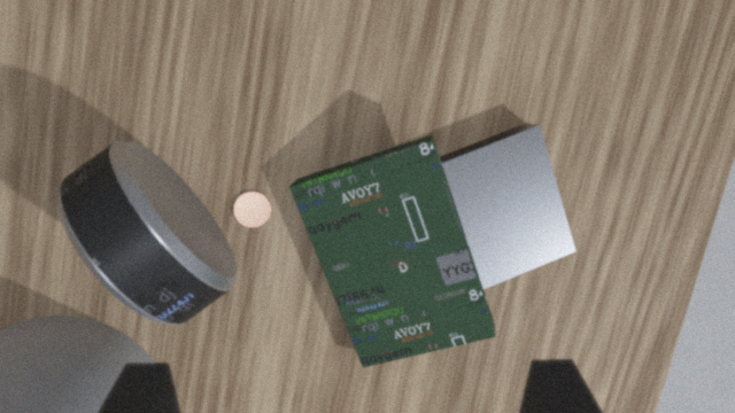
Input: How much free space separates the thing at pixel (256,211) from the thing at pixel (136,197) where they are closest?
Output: 1.1 centimeters
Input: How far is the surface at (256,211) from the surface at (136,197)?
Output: 9.2 centimeters
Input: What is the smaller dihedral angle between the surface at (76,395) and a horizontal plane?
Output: 89°
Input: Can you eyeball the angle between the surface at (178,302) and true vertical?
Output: 50°
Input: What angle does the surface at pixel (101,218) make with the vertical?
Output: 63°
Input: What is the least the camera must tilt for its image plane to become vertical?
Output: 75°
